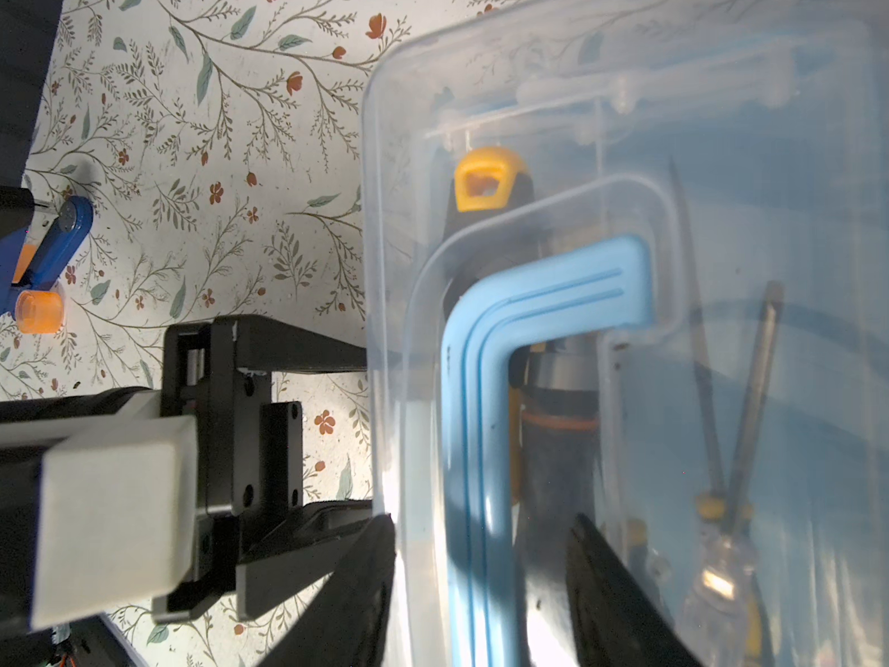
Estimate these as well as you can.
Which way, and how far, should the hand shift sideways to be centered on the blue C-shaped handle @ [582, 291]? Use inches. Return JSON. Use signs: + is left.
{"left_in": -1.0}
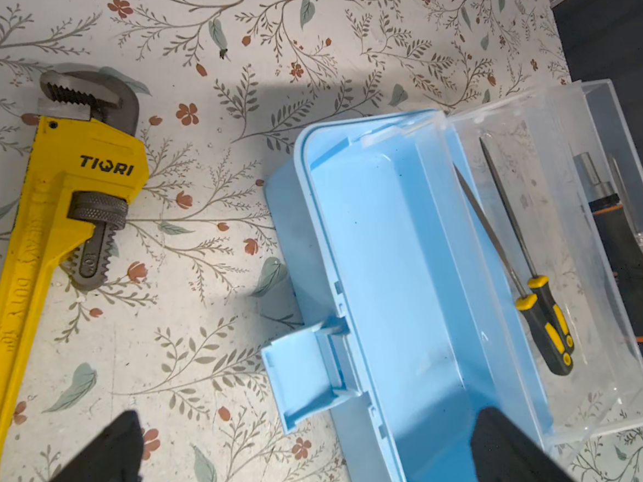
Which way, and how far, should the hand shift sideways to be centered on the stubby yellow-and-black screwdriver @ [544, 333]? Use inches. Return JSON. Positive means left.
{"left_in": -7.1}
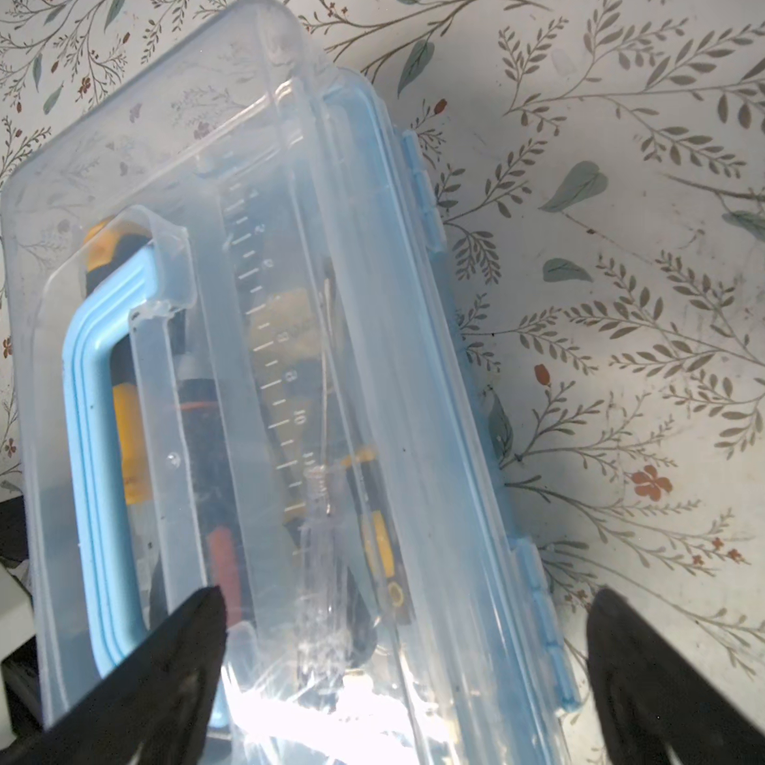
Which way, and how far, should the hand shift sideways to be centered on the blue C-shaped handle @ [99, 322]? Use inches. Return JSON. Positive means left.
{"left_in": 4.0}
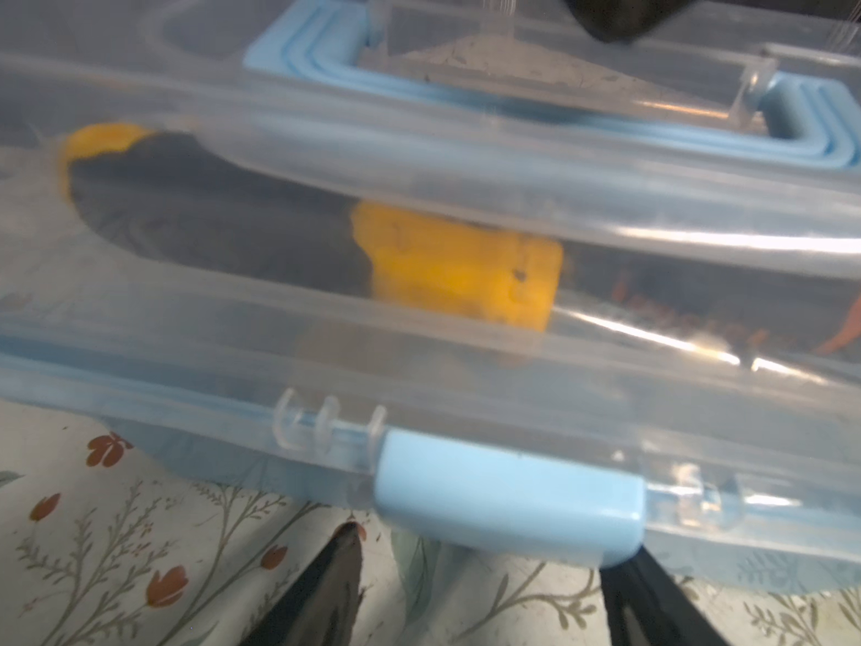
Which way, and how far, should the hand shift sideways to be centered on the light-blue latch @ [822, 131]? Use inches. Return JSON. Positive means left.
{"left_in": -2.7}
